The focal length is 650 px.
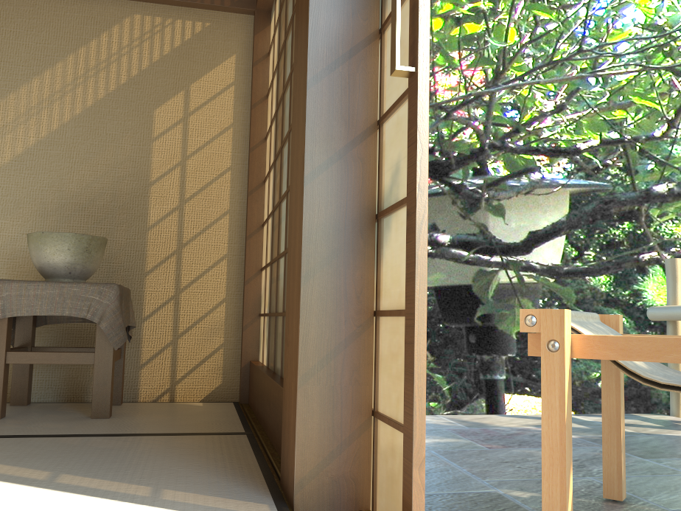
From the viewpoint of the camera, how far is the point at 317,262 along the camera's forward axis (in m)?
1.63

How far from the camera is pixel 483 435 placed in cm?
330

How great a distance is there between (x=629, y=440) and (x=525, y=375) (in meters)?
4.32

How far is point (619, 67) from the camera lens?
7.22 metres

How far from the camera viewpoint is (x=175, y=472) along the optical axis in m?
1.90

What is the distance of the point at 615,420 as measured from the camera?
6.96 ft

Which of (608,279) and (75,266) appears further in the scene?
(608,279)

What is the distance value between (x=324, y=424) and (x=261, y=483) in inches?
13.6

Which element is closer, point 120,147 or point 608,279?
point 120,147

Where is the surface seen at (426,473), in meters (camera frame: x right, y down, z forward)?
(0.32, 0.81, 2.45)

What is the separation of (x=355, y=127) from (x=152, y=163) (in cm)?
224

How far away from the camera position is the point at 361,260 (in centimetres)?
165

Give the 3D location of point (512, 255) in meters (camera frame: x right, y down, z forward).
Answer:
(2.03, 0.00, 7.71)

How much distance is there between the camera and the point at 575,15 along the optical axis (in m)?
7.57

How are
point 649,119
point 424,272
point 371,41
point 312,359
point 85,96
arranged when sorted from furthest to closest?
1. point 649,119
2. point 85,96
3. point 371,41
4. point 312,359
5. point 424,272

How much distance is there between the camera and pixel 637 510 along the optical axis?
6.59 ft

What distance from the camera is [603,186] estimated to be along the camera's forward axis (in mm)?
7210

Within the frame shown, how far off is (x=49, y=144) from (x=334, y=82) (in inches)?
95.4

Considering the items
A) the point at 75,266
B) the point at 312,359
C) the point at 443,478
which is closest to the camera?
the point at 312,359

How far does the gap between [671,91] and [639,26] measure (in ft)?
2.80

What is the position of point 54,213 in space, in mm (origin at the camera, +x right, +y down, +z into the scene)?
(-1534, -225, 3504)

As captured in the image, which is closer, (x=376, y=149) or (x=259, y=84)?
(x=376, y=149)

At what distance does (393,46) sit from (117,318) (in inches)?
77.9
